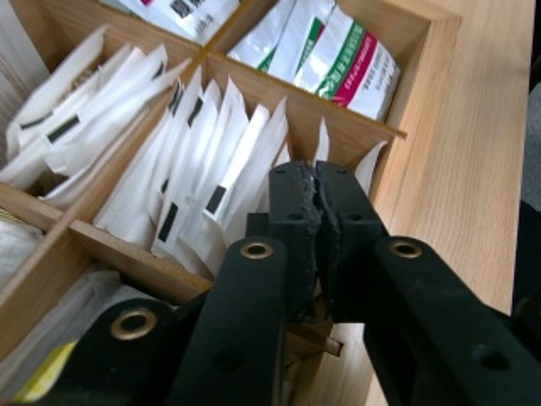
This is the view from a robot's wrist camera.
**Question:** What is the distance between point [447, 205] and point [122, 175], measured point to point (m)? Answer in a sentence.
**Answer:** The straight-line distance between point [447, 205] and point [122, 175] is 0.169 metres.

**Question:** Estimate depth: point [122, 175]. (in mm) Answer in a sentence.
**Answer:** Point [122, 175] sits 98 millimetres from the camera.

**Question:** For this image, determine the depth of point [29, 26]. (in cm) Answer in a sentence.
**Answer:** The camera sees point [29, 26] at a depth of 13.1 centimetres.

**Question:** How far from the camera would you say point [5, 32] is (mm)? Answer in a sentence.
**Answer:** Along the camera's viewing axis, point [5, 32] is 125 millimetres out.

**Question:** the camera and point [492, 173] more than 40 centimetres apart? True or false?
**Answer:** False

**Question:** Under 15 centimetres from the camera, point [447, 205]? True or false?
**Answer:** False

